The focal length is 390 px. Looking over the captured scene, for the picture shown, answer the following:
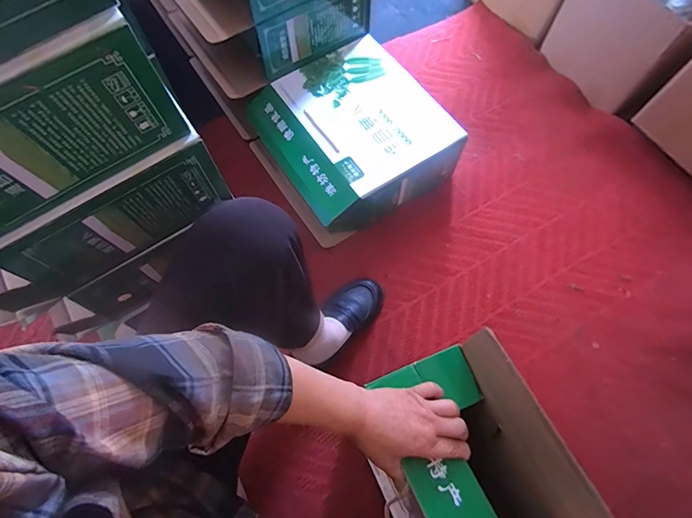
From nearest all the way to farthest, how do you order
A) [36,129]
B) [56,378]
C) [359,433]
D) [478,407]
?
1. [56,378]
2. [36,129]
3. [359,433]
4. [478,407]

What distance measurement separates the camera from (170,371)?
0.258m

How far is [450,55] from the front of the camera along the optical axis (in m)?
1.100

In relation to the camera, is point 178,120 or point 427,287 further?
point 427,287

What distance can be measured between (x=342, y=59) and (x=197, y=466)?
2.769ft

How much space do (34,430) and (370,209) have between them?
0.716m

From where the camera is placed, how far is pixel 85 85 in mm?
331

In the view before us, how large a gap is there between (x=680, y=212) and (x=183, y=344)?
3.402ft

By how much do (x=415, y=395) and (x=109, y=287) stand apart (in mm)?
448

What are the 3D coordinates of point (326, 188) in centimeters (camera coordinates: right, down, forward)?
(-4.1, -14.0, 77.6)

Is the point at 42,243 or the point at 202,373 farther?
the point at 42,243

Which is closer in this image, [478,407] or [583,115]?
[478,407]

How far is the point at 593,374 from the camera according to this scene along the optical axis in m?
0.763

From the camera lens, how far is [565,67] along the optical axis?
1.032m

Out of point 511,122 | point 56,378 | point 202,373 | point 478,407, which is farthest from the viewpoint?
point 511,122

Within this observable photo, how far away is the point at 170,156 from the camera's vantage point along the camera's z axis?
440 mm

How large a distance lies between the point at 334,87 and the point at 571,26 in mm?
617

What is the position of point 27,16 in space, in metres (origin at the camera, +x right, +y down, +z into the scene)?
(-0.237, -0.180, 0.282)

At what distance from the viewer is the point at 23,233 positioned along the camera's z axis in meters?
0.405

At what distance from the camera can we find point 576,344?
78.5cm

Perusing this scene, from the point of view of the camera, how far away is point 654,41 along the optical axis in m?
0.883

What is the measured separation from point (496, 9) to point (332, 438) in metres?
1.188

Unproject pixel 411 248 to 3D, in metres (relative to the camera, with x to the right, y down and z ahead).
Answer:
(0.140, -0.023, 0.862)
